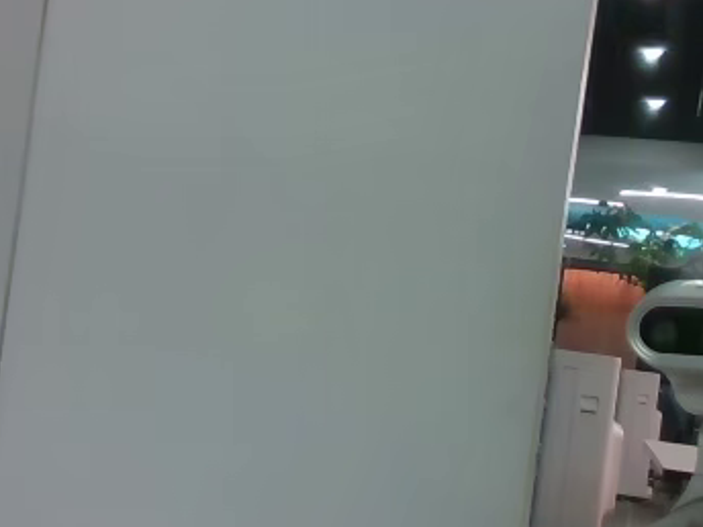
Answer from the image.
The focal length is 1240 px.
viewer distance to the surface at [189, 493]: 826 mm
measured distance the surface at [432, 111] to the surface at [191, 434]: 266 mm
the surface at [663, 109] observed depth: 4821 mm
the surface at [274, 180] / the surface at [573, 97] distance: 196 mm
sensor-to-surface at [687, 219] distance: 4401 mm
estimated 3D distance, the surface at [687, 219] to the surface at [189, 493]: 3803 mm
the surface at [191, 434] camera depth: 827 mm
